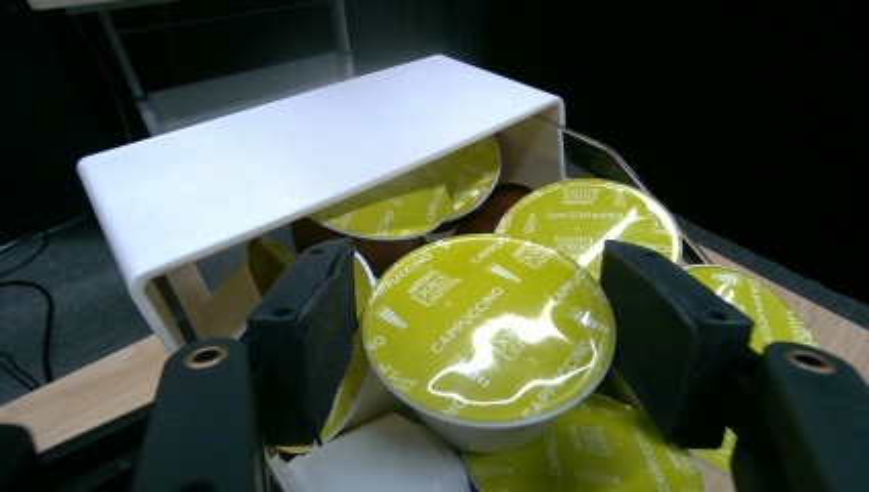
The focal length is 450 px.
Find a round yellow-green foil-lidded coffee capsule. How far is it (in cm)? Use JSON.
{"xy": [576, 212], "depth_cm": 13.6}
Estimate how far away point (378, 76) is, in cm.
16.9
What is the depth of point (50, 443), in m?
0.316
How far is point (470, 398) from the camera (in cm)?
7.2
